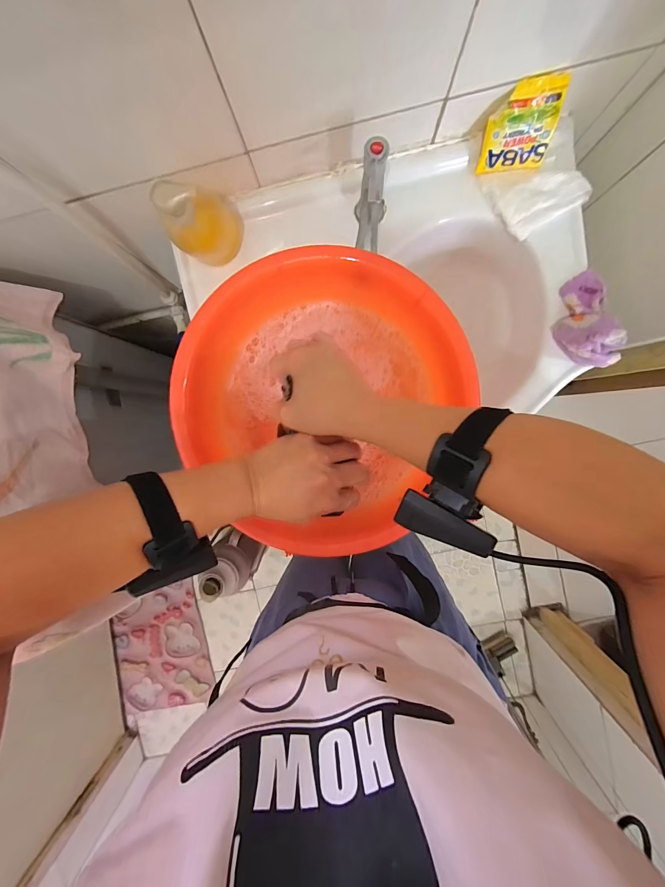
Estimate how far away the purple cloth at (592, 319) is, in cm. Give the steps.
Endpoints: (566, 282), (606, 367)
Physical size: about 13.4 cm
Size in pixels = sqrt((606 - 566)^2 + (367 - 282)^2) = 94 px
Focal length: about 340 px
Distance from the camera = focal length * physical size / size in pixels = 340 * 13.4 / 94 = 48.5 cm
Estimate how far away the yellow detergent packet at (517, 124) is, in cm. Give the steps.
Endpoints: (569, 72), (476, 174)
Physical size: about 18.0 cm
Size in pixels = sqrt((569 - 476)^2 + (174 - 72)^2) = 138 px
Distance from the camera = focal length * physical size / size in pixels = 340 * 18.0 / 138 = 44.3 cm
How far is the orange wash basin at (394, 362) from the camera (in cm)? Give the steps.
Endpoints: (169, 399), (481, 399)
Physical size: about 41.7 cm
Size in pixels = 481 - 169 = 312 px
Distance from the camera = focal length * physical size / size in pixels = 340 * 41.7 / 312 = 45.4 cm
